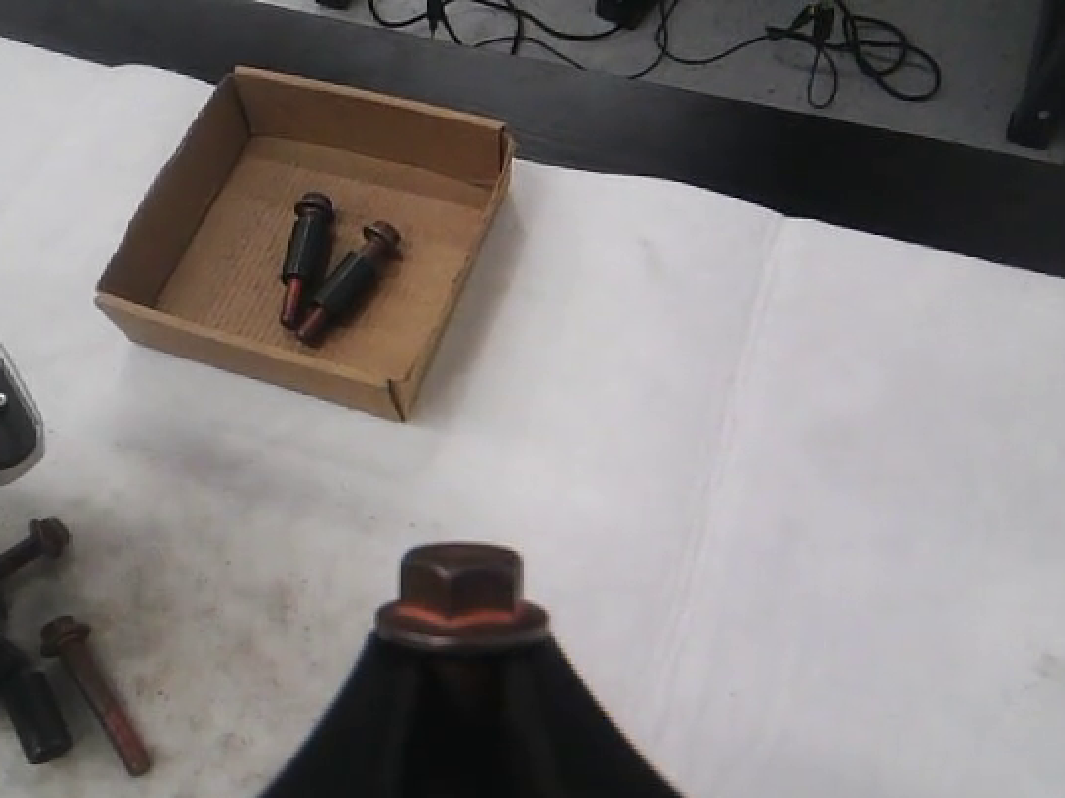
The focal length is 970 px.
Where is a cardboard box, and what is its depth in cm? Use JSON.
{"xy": [253, 356], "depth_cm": 44.3}
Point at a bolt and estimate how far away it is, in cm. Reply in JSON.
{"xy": [461, 595], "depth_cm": 11.2}
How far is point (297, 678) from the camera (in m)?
0.408
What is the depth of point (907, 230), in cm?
48.1
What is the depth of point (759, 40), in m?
1.514
